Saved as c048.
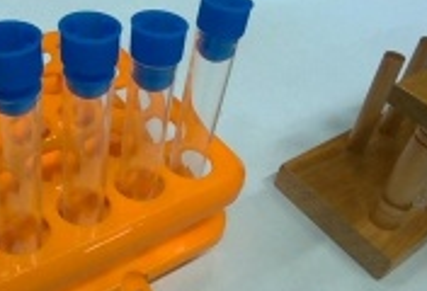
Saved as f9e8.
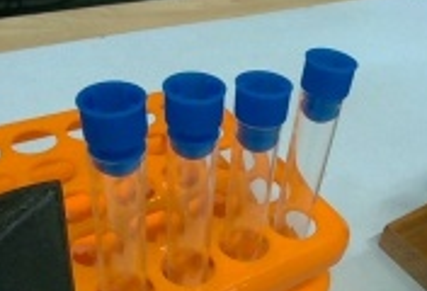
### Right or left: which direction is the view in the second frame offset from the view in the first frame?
left

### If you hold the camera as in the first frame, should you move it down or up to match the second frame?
up

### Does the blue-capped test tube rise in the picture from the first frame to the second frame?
no

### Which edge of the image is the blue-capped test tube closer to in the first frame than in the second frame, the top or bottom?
top

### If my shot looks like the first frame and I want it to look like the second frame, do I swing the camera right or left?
left

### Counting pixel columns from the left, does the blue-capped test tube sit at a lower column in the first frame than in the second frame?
yes

